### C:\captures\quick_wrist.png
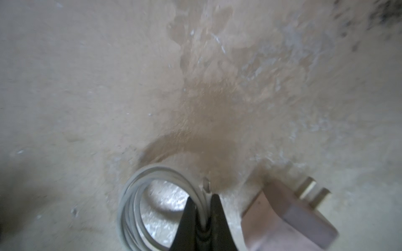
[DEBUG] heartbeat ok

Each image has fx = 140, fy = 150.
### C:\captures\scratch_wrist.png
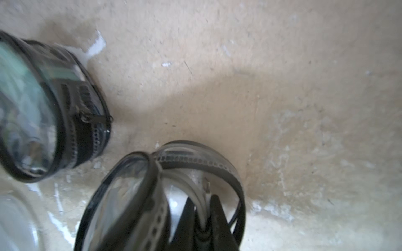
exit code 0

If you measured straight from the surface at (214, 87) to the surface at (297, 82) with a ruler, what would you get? 53 millimeters
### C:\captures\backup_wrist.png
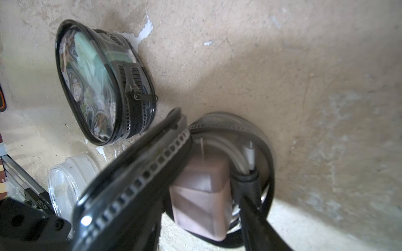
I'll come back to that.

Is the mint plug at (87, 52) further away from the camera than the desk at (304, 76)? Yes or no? yes
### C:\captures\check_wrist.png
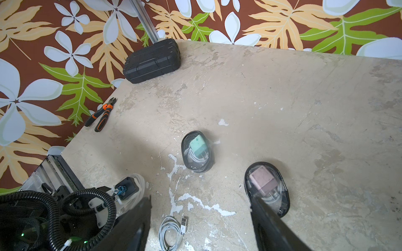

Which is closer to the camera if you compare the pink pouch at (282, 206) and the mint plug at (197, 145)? the pink pouch
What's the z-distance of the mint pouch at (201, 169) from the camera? 348 millimeters
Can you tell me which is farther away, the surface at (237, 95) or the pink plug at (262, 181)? the surface at (237, 95)
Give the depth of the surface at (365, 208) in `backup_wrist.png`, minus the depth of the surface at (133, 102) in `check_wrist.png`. -509 millimeters
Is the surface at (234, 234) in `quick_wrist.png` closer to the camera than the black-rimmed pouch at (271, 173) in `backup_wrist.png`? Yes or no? no
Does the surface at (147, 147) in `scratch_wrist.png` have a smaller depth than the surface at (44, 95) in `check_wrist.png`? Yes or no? yes
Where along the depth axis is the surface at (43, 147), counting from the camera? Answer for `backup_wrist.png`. 292 millimeters
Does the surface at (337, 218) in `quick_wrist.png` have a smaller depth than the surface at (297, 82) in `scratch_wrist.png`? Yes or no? no
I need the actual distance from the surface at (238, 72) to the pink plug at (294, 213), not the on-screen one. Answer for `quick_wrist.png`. 94 millimeters
